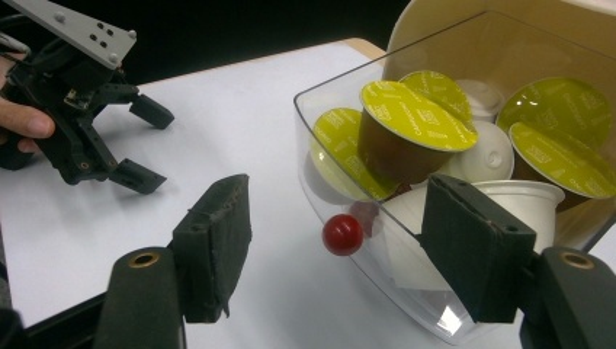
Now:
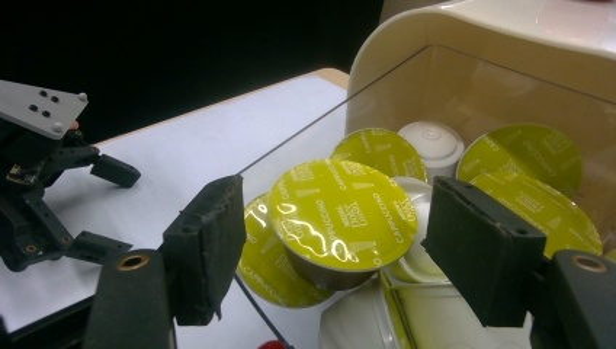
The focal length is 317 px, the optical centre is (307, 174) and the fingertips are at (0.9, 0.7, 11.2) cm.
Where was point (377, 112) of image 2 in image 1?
[428, 66]
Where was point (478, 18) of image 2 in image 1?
out of view
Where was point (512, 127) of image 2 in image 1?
[556, 79]
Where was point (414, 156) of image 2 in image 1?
[463, 101]
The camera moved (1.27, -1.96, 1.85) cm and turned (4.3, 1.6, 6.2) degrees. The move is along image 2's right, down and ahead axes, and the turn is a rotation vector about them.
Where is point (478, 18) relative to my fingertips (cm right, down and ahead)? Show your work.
In image 1: out of view, so can't triangulate
Depth by eye ≈ 10.5 cm
Right of the camera = (x − centre x) × depth / focal length = (478 − 307) × 10.5 / 317 = 5.7 cm
Down from the camera = (y − centre y) × depth / focal length = (18 − 174) × 10.5 / 317 = -5.2 cm
Offset = (right, down, depth) − fingertips = (5.7, -5.2, 10.5) − (0.9, 0.7, 11.2) = (4.8, -5.9, -0.7) cm
Would the fingertips close on that exact spot? no
